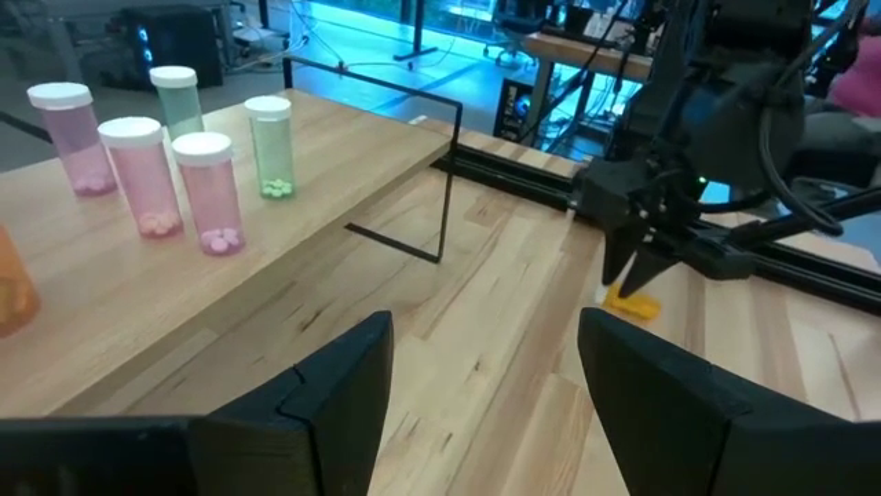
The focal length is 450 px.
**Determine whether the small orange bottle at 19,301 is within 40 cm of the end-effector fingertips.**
yep

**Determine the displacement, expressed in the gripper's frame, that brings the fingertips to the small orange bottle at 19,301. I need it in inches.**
left: 7.6 in, then down: 1.1 in, then forward: 2.9 in

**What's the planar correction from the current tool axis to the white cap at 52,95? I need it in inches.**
left: 8.8 in, then up: 2.1 in

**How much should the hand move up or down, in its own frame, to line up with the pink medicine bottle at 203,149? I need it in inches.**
up: 1.2 in

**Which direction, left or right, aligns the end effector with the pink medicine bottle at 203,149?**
left

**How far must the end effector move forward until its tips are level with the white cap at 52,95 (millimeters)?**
156 mm

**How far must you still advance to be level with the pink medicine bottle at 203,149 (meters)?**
0.119 m

